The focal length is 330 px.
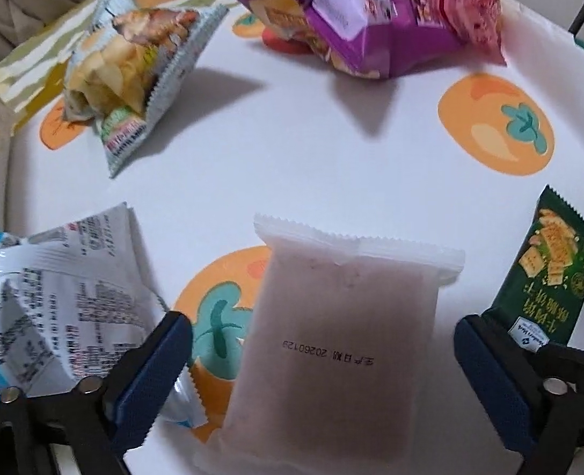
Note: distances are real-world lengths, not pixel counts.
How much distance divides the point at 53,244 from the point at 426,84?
0.719 feet

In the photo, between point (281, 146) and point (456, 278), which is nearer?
point (456, 278)

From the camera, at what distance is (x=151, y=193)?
17.5 cm

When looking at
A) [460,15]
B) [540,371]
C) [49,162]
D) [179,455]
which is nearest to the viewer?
[540,371]

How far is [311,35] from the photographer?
0.576 ft

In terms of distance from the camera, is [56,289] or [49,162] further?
[49,162]

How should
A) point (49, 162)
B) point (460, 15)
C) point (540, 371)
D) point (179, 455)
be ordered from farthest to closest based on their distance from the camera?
1. point (49, 162)
2. point (460, 15)
3. point (179, 455)
4. point (540, 371)

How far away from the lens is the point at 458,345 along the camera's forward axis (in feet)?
0.32

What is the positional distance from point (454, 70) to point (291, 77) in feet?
0.37

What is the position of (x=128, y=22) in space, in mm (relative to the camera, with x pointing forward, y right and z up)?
(143, -97, 120)

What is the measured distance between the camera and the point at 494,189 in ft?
0.50

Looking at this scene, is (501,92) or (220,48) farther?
(220,48)

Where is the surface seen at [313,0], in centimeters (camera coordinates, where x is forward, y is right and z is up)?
(14.0, 0.8, 12.2)

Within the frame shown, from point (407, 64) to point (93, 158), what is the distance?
21.8 cm

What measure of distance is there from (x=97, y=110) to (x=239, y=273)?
139 millimetres

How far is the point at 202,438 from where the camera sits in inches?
4.82

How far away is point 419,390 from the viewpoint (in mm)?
120

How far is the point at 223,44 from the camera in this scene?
225 millimetres

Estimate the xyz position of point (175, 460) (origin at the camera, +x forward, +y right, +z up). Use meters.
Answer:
(0.118, -0.055, -0.100)

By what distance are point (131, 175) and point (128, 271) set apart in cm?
7.0

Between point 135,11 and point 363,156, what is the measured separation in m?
0.16

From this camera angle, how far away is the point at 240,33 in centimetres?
22.9

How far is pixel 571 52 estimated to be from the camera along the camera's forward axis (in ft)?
0.42
